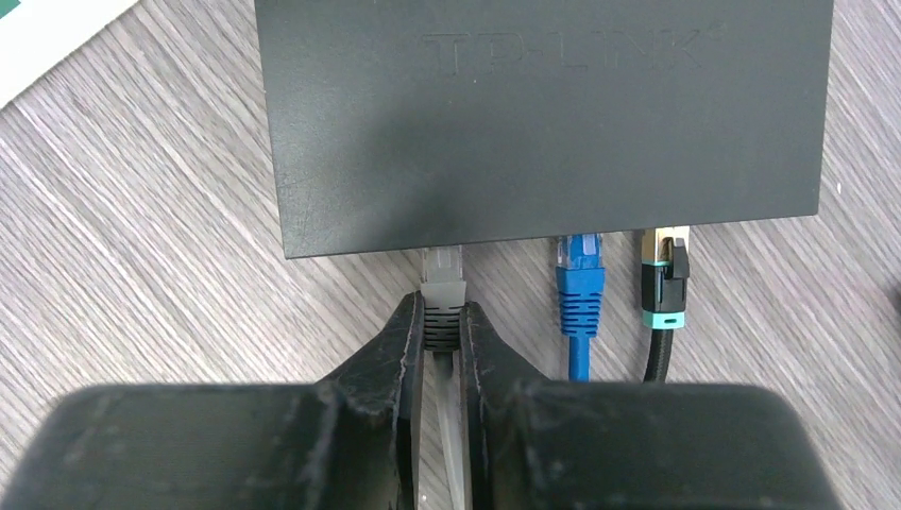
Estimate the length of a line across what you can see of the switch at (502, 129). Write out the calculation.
Real size ≈ 15.9 cm
Edges: (270, 129), (823, 129)
Size in the image = 823 - 270 = 553 px
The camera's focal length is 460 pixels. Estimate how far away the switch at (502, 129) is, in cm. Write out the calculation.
Depth = focal length * real size / size in the image = 460 * 15.9 / 553 = 13.2 cm
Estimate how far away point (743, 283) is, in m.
0.17
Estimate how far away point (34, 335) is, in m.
0.14
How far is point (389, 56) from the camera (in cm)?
11.6
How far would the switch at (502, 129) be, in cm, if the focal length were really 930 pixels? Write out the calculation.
Depth = focal length * real size / size in the image = 930 * 15.9 / 553 = 26.7 cm
